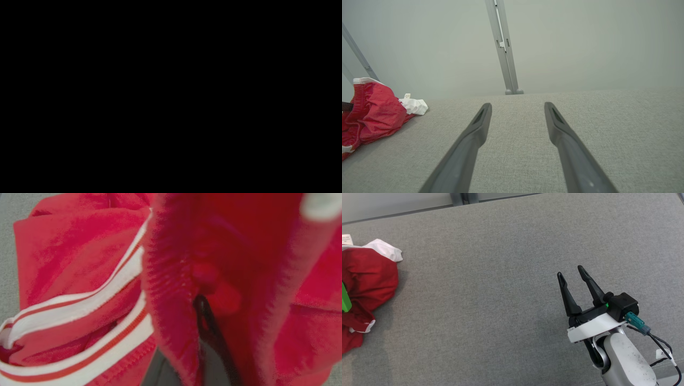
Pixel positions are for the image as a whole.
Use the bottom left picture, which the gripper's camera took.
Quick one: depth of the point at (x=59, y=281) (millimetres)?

141 millimetres

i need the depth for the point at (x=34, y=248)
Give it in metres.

0.150 metres

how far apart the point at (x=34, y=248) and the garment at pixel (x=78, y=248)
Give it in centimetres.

3.0 centimetres

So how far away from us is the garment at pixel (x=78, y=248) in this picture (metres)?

0.149 metres

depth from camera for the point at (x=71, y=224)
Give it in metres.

0.150 metres

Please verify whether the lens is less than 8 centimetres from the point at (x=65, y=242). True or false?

false

